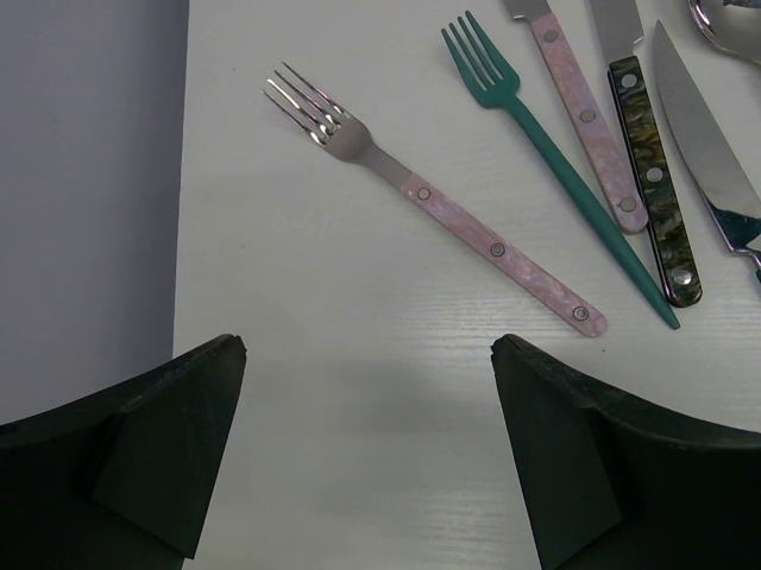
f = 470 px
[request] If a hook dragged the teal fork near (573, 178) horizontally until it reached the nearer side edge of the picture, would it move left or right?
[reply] right
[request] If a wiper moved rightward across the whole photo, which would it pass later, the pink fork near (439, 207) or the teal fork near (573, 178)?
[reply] the teal fork
